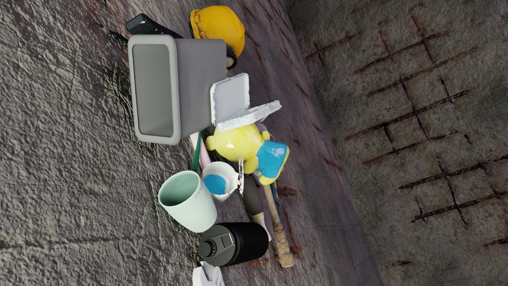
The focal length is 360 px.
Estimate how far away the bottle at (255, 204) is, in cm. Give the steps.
Opposite edges: (246, 176), (269, 241)
Physical span across the line of sight ~ 18.9 cm
Span in the image = sqrt((269 - 246)**2 + (241 - 176)**2) = 69 px
Distance = focal length * physical span / span in the image = 360 * 18.9 / 69 = 98.6 cm
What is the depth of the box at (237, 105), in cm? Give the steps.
Opposite edges: (211, 122), (279, 100)
Physical span across the line of sight ~ 16.0 cm
Span in the image = sqrt((279 - 211)**2 + (122 - 100)**2) = 71 px
Distance = focal length * physical span / span in the image = 360 * 16.0 / 71 = 81.1 cm
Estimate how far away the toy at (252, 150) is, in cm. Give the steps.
Opposite edges: (215, 128), (281, 171)
Physical span across the line of sight ~ 20.4 cm
Span in the image = sqrt((281 - 215)**2 + (171 - 128)**2) = 79 px
Distance = focal length * physical span / span in the image = 360 * 20.4 / 79 = 93.0 cm
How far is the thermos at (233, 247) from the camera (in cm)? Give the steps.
Opposite edges: (198, 246), (268, 244)
Physical span across the line of sight ~ 14.6 cm
Span in the image = sqrt((268 - 198)**2 + (246 - 244)**2) = 70 px
Distance = focal length * physical span / span in the image = 360 * 14.6 / 70 = 75.1 cm
